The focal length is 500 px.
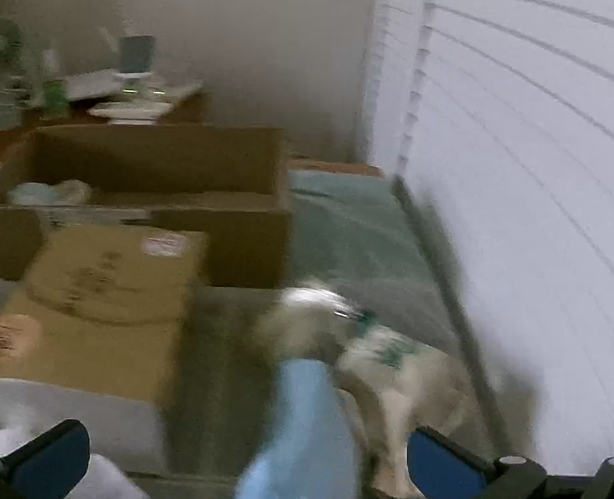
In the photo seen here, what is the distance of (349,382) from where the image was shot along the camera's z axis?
0.234 m

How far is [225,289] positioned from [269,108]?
0.769 m

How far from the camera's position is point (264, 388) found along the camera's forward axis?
0.873ft

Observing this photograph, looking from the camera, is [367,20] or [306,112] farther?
[306,112]

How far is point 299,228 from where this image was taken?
0.407m

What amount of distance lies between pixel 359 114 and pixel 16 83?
69.1 cm

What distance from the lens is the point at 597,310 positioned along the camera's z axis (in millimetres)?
197

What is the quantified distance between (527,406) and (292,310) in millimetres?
143

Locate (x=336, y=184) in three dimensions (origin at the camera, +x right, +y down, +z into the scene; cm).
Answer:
(3.0, -6.4, 48.8)

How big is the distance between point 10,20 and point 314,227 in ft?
2.288

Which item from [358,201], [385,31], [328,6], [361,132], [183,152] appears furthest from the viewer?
[361,132]

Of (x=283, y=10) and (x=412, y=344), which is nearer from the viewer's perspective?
(x=412, y=344)

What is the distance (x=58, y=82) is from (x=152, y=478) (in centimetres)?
77.7

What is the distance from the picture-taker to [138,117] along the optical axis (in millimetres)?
760

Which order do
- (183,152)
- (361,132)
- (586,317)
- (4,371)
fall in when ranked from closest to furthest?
(4,371) < (586,317) < (183,152) < (361,132)

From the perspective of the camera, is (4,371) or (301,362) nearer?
(4,371)

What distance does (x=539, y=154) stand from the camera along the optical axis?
10.22 inches

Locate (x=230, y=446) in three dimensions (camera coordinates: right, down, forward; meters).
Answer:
(-0.037, 0.098, 0.232)

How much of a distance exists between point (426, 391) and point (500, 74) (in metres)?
0.225

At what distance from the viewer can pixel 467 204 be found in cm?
36.6

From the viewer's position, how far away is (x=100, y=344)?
0.201m

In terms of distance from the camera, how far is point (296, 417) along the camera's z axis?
0.683 feet

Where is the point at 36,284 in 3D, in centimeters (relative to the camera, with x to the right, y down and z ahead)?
(-14.0, 1.5, 23.0)
